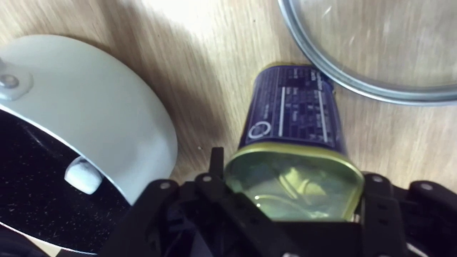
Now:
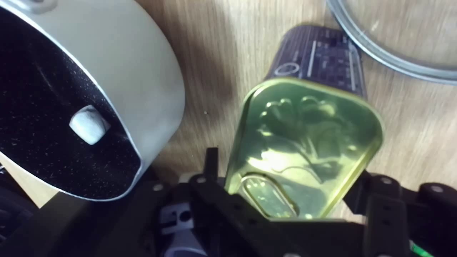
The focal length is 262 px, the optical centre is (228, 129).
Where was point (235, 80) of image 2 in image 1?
[224, 115]
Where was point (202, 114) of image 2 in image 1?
[196, 149]
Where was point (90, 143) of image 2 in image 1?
[89, 193]
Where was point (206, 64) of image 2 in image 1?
[193, 104]
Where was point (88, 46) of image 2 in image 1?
[71, 119]
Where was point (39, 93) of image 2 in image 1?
[29, 152]
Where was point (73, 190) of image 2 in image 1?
[79, 246]
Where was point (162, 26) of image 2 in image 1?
[143, 74]
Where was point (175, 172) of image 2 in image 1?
hidden
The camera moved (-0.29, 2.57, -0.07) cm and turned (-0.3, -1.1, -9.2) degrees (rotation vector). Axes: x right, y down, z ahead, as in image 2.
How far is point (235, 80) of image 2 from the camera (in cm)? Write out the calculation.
Match in image 1: (224, 115)
Lens distortion: small
With the camera's turn undone = (224, 115) rotated by (0.3, 1.1, 9.2) degrees = (231, 114)
Parallax in y = 114 − 80 = 34 px
Pixels from centre = 114 − 129 = -15 px
Depth = (focal length × move down − pixels from centre × move ahead) ÷ parallax = (262 × 2.57 − (-15) × (-0.07)) ÷ 34 = (673.34 − 1.05) ÷ 34 = 672.29 ÷ 34 = 19.8 cm
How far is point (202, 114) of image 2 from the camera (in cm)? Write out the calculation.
Match in image 1: (196, 149)
Lens distortion: small
With the camera's turn undone = (196, 149) rotated by (0.3, 1.1, 9.2) degrees = (198, 143)
Parallax in y = 143 − 114 = 29 px
Pixels from centre = 143 − 129 = 14 px
Depth = (focal length × move down − pixels from centre × move ahead) ÷ parallax = (262 × 2.57 − 14 × (-0.07)) ÷ 29 = (673.34 − (-0.98)) ÷ 29 = 674.32 ÷ 29 = 23.3 cm
